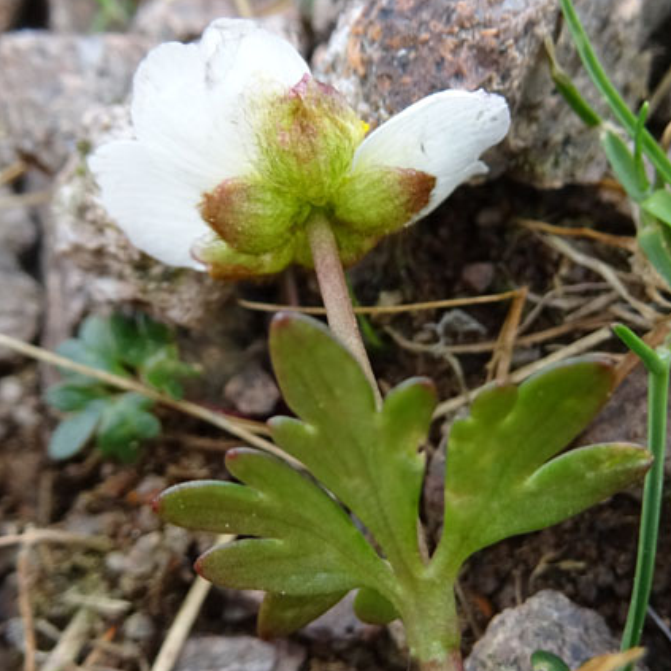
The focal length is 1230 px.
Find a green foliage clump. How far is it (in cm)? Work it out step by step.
Pixel: (108, 402)
Edge pixels: (65, 459), (153, 321)
Size in the image = sqrt((153 - 65)**2 + (459 - 321)**2) = 164 px
Real size ~ 1.2 cm
Distance = focal length * real size / size in the image = 1230 * 1.2 / 164 = 9.0 cm
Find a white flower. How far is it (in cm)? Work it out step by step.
Pixel: (276, 156)
Edge pixels: (89, 159), (505, 134)
Size in the image = sqrt((505 - 89)**2 + (159 - 134)**2) = 417 px
Real size ~ 2.4 cm
Distance = focal length * real size / size in the image = 1230 * 2.4 / 417 = 7.1 cm
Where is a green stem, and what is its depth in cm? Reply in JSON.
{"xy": [649, 498], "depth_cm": 6.9}
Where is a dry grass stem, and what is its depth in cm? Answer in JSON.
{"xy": [154, 395], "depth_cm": 9.0}
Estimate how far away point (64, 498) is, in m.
0.094
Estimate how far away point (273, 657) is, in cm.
8.3
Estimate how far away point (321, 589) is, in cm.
6.7
